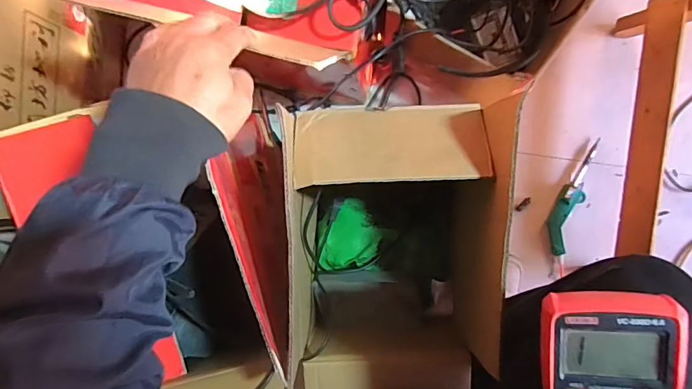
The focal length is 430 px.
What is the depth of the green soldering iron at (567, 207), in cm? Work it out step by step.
Edges: (597, 138), (557, 273)
Real size across the line of sight ≈ 26.7 cm
Size in the image = √((597 − 557)² + (273 − 138)²) = 141 px
Depth = focal length × real size ÷ size in the image = 430 × 26.7 ÷ 141 = 81.4 cm
